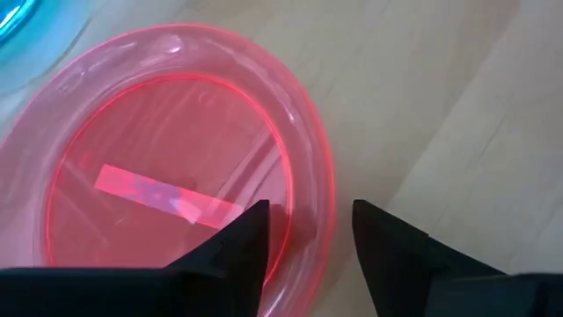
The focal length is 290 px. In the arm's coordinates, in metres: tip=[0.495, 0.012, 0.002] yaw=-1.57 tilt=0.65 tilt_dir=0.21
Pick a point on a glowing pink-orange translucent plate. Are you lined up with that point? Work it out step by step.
Glowing pink-orange translucent plate: pixel (169, 133)
Going straight down, the gripper lands at: (311, 213)
Gap right in the image: about -0.068 m
Gap up in the image: about 0.039 m
Image right, in the arm's axes = (cos(yaw), sin(yaw)) = (cos(-1.57), sin(-1.57)) = (0.001, -1.000)
Image up, in the arm's axes = (-sin(yaw), cos(yaw)) = (1.000, 0.001)
Move = gap right * image right + gap up * image up = -0.068 * (0.001, -1.000) + 0.039 * (1.000, 0.001) = (0.039, 0.068) m
Goal = tip + move = (0.495, 0.012) + (0.039, 0.068) = (0.534, 0.080) m
Distance to move = sqrt(0.039^2 + 0.068^2) = 0.078 m
Lined up (within 0.02 m)? 0.078 >= 0.02, so no
